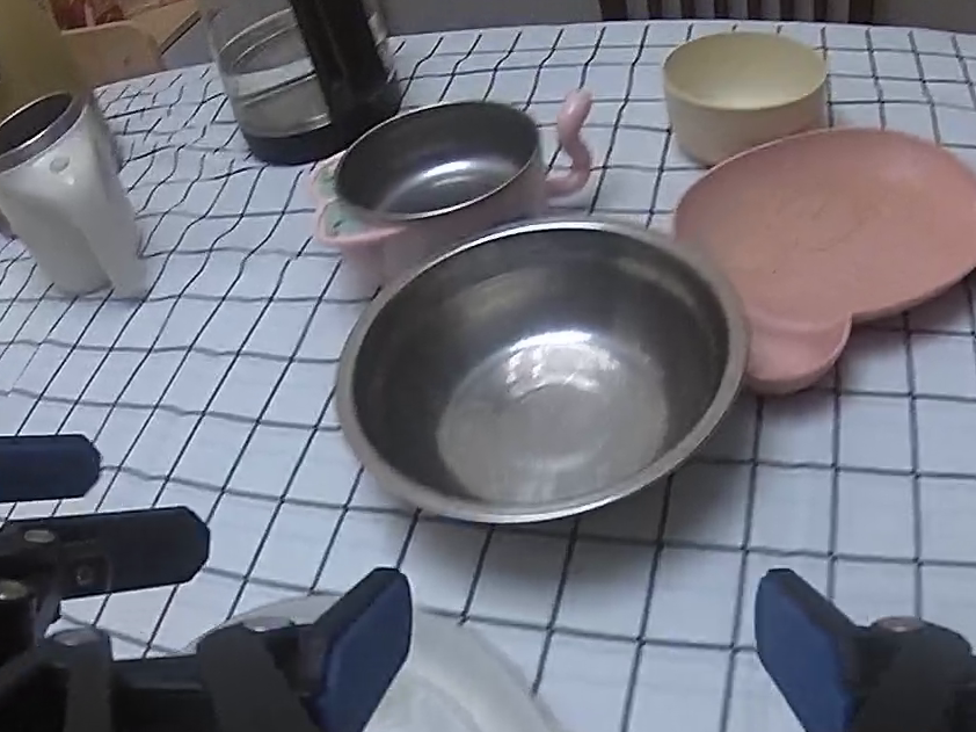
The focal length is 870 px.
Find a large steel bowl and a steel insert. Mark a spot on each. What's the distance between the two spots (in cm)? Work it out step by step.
Large steel bowl: pixel (545, 369), depth ≈ 45.1 cm
Steel insert: pixel (443, 181), depth ≈ 53.0 cm
Gap in the image plane ≈ 13.8 cm
Depth gap = 53.0 − 45.1 = 7.9 cm
Total distance = √(gap in the image plane² + depth gap²) = √(13.8² + 7.9²) = 15.9 cm
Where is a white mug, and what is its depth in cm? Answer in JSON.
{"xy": [66, 198], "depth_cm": 48.2}
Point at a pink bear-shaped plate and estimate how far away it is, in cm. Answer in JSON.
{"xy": [858, 239], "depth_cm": 48.9}
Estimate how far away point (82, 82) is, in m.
0.636
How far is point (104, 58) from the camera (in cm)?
81.8
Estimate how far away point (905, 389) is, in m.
0.412
